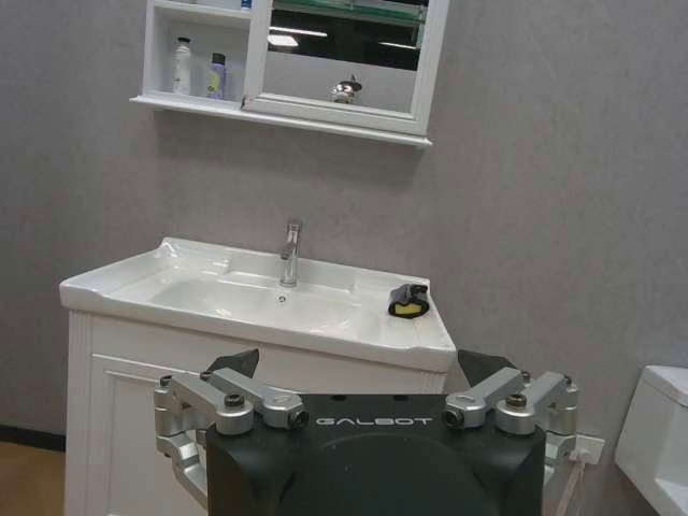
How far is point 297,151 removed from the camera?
119.5 centimetres

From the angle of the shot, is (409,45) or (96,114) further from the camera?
(96,114)

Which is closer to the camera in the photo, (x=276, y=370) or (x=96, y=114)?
(x=276, y=370)

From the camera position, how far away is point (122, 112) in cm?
121.4

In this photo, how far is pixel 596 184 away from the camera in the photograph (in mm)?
1146

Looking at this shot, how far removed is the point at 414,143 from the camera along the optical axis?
41.81 inches

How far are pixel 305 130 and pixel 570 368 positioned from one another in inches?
40.69

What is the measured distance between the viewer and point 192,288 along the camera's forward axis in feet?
3.652

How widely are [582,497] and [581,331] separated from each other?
1.845ft

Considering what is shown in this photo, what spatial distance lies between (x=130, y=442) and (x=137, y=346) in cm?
22.6

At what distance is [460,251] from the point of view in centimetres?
121.9

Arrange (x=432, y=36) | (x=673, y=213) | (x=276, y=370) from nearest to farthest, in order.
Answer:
(x=276, y=370) → (x=432, y=36) → (x=673, y=213)

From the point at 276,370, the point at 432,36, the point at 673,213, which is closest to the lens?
the point at 276,370

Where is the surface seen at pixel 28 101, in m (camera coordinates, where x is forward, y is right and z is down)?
(1.231, -0.919, -0.471)

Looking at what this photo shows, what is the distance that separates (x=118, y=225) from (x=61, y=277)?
265mm

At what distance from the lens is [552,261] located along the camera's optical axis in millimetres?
1200

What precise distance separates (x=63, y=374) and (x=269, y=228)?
88.5 cm

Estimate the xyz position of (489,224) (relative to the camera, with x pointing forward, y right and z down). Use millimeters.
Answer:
(1196, 435, -103)

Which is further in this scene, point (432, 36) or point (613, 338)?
point (613, 338)

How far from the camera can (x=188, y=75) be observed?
3.656 feet

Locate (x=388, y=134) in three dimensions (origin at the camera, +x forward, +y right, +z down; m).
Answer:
(1.062, 0.129, -0.318)

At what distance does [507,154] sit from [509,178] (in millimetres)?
68

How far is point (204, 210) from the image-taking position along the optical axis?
1252 mm
